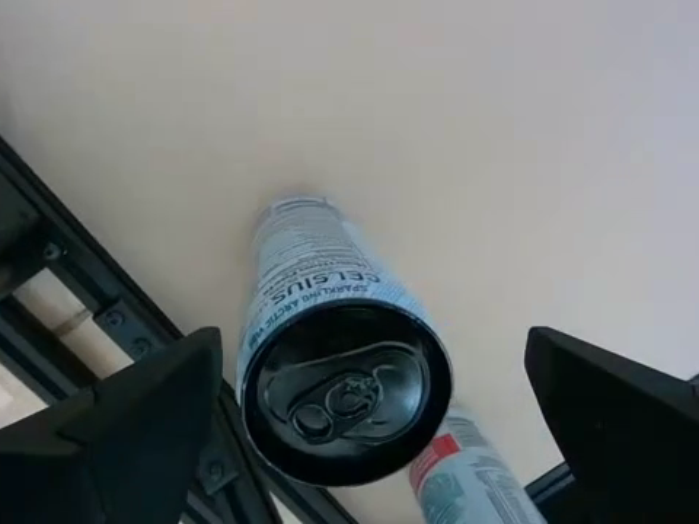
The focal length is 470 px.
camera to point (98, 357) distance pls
Depth: 22.9 cm.
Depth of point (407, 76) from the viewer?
25.1 cm.
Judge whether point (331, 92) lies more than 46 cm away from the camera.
no
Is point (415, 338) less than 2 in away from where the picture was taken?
no
